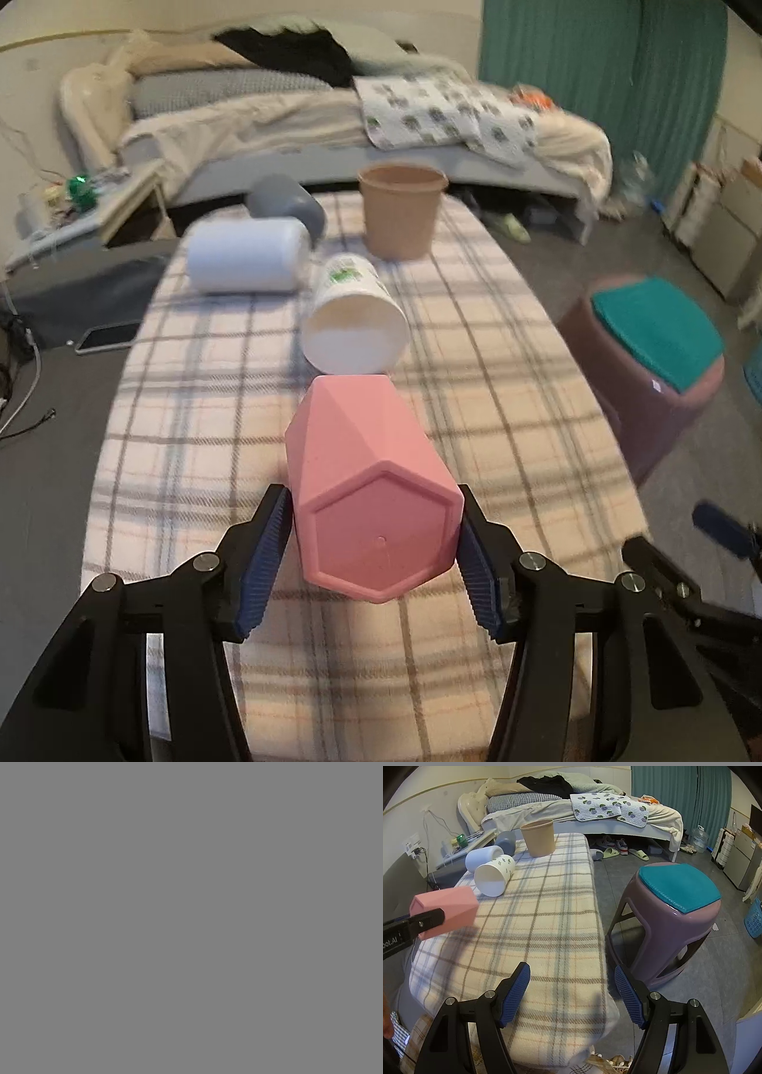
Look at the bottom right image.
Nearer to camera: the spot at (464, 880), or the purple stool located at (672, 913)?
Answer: The purple stool located at (672, 913).
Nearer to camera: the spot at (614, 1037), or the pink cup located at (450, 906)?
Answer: The pink cup located at (450, 906).
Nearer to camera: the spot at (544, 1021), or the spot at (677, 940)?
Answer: The spot at (544, 1021).
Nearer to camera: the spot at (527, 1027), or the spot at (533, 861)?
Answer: The spot at (527, 1027).
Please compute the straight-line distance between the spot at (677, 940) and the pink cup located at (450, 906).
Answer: 44.7 cm.
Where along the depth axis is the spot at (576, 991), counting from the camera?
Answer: 14.6 cm.
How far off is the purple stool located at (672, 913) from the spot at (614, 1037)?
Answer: 54.5 cm.
